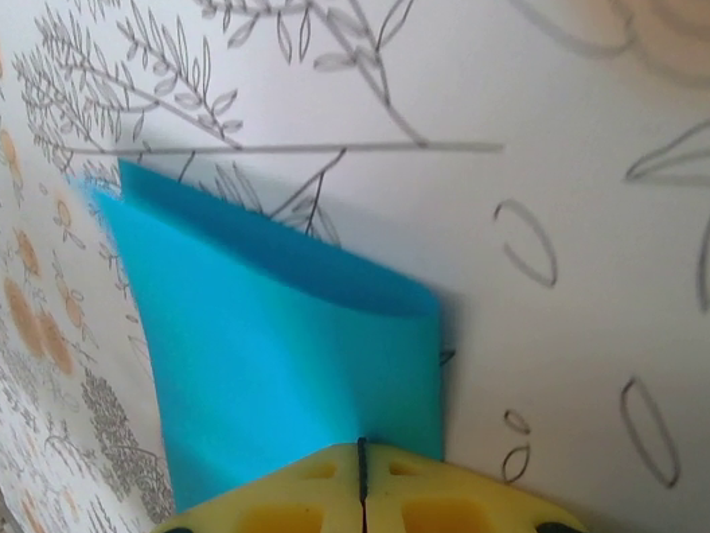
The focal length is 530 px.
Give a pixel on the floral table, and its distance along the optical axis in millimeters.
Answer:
(596,211), 54 millimeters

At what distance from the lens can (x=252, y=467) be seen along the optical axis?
123 mm

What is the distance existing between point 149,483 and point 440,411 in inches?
5.99

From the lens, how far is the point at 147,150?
0.114 m

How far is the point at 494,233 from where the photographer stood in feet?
0.207

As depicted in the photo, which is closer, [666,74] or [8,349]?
[666,74]

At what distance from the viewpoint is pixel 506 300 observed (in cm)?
6.5

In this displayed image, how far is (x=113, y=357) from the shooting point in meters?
0.173

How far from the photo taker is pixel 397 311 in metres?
0.077

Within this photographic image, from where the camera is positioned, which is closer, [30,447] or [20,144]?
[20,144]

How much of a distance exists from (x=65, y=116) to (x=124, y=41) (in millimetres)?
44

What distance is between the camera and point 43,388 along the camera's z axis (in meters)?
0.263

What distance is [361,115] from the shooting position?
7.1 centimetres

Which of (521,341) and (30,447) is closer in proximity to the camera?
(521,341)

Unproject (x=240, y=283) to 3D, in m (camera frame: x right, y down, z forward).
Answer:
(-0.022, 0.003, 0.101)

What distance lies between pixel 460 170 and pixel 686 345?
3.0 cm

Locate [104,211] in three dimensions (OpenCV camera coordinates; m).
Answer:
(-0.065, -0.014, 0.135)

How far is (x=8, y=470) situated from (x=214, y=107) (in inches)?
20.62
